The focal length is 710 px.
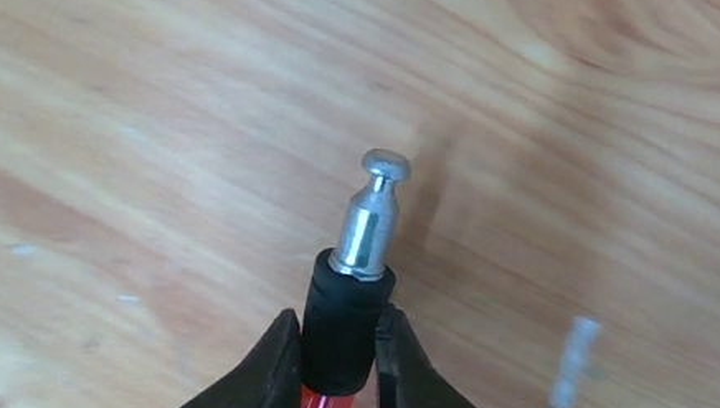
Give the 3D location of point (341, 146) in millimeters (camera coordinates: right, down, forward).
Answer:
(-4, -12, 149)

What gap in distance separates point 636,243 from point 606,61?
3.6 cm

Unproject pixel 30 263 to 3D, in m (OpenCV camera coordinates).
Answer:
(-0.081, 0.015, 0.176)

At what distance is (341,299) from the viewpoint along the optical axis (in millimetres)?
141

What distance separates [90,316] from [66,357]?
1.5 centimetres

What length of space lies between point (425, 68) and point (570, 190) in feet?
0.123

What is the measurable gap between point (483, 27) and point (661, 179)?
45 mm

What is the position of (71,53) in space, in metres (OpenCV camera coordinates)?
(-0.063, -0.033, 0.159)

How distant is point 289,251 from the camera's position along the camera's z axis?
0.158 m

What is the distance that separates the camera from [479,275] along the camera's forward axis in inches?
5.88

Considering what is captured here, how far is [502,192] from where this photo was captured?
5.66 inches

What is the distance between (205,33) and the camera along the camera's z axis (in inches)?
5.91

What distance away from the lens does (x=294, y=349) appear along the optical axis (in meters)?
0.122

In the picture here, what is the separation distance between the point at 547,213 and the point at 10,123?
12.3cm

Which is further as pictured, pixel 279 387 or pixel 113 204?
pixel 113 204

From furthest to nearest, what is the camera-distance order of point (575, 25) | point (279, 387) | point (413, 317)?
point (413, 317) → point (575, 25) → point (279, 387)

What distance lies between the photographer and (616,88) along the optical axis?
0.134m

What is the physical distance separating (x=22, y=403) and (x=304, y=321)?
0.095 meters

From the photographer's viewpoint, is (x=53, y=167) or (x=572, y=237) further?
(x=53, y=167)

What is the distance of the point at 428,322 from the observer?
15.5 centimetres

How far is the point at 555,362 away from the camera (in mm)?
150

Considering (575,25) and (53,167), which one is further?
(53,167)

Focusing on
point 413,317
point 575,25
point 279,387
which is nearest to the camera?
point 279,387
